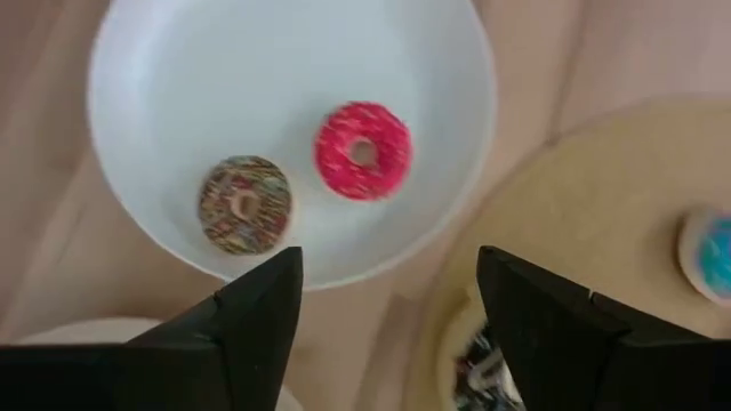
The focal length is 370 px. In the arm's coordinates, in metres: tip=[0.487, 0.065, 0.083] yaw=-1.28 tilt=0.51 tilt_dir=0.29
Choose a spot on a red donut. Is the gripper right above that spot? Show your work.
Red donut: pixel (362, 151)
Where the gripper would land: (386, 266)
Offset right in the picture ≈ -0.012 m
Offset up in the picture ≈ 0.056 m
Picture right, in the arm's axes = (cos(yaw), sin(yaw)) = (cos(-1.28), sin(-1.28)) = (0.287, -0.958)
Picture up, in the arm's axes = (-sin(yaw), cos(yaw)) = (0.958, 0.287)
Move = offset right × picture right + offset up × picture up = -0.012 × (0.287, -0.958) + 0.056 × (0.958, 0.287) = (0.050, 0.028) m
Goal = tip + move = (0.487, 0.065) + (0.050, 0.028) = (0.537, 0.093) m
Length of the move = √(0.050² + 0.028²) = 0.057 m
Lined up (within 0.02 m)? 0.057 ≥ 0.02, so no
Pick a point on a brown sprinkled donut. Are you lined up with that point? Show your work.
Brown sprinkled donut: pixel (244, 204)
Where the gripper would land: (386, 266)
Offset right in the picture ≈ -0.067 m
Offset up in the picture ≈ 0.027 m
Picture right, in the arm's axes = (cos(yaw), sin(yaw)) = (cos(-1.28), sin(-1.28)) = (0.287, -0.958)
Picture up, in the arm's axes = (-sin(yaw), cos(yaw)) = (0.958, 0.287)
Move = offset right × picture right + offset up × picture up = -0.067 × (0.287, -0.958) + 0.027 × (0.958, 0.287) = (0.007, 0.072) m
Goal = tip + move = (0.487, 0.065) + (0.007, 0.072) = (0.494, 0.137) m
Length of the move = √(0.007² + 0.072²) = 0.072 m
Lined up (within 0.02 m)? 0.072 ≥ 0.02, so no
